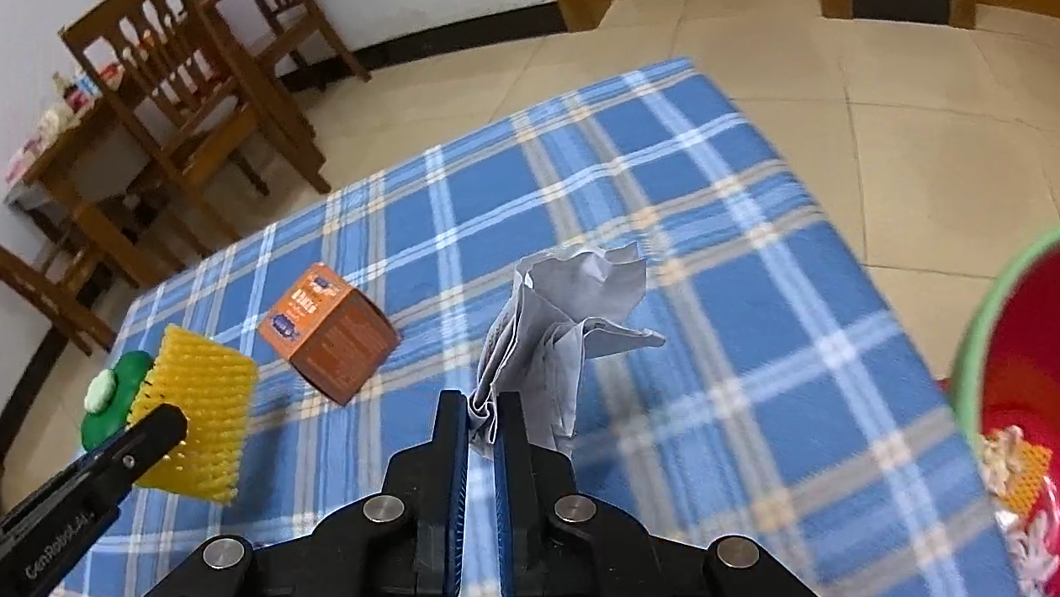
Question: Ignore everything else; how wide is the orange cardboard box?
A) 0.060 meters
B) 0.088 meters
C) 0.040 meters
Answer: A

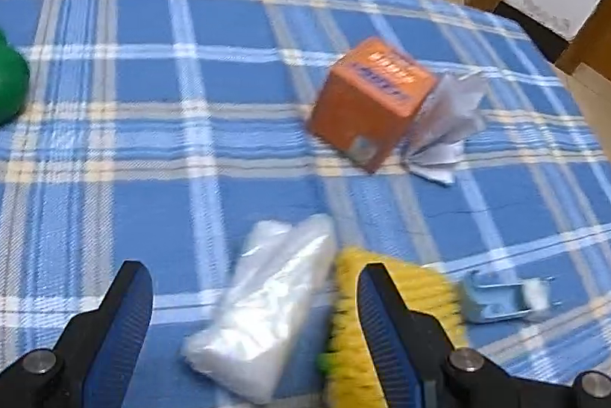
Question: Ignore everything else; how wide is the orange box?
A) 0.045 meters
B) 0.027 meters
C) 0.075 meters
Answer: A

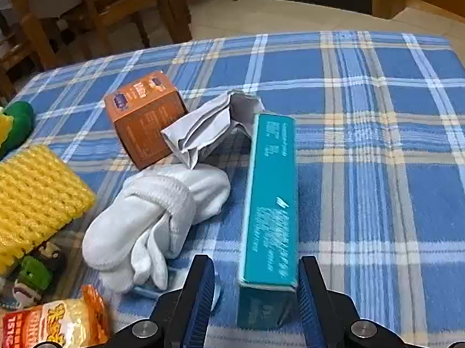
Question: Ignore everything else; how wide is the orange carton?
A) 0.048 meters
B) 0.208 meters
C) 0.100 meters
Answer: A

